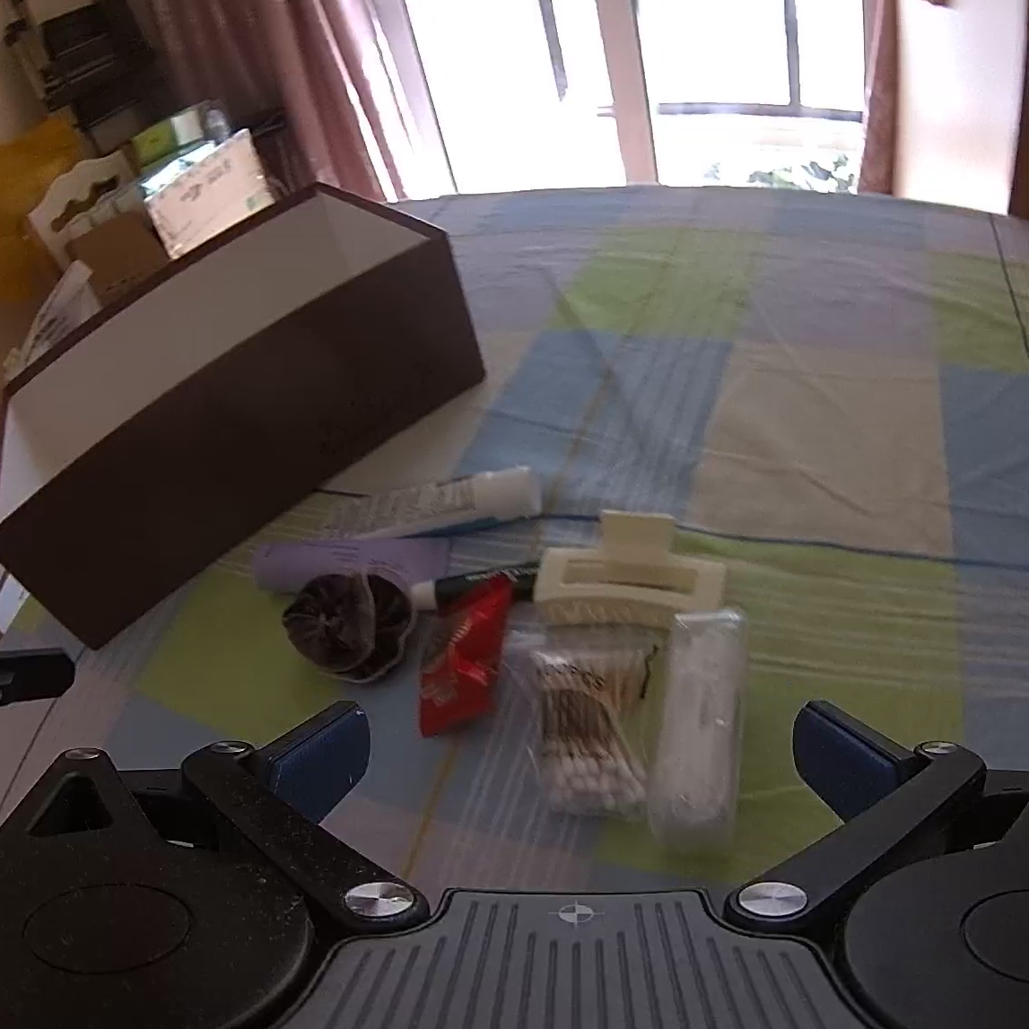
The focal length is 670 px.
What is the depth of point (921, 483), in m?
0.34
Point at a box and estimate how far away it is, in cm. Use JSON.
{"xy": [270, 355], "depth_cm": 34.7}
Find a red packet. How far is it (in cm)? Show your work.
Location: (465, 647)
Edge pixels: (426, 649), (500, 662)
Size in the image = √((500 - 426)² + (662 - 649)²) = 75 px
Physical size ≈ 3.3 cm
Distance = focal length × physical size / size in the image = 670 × 3.3 / 75 = 29.5 cm
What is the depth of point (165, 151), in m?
1.09
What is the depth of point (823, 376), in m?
0.41
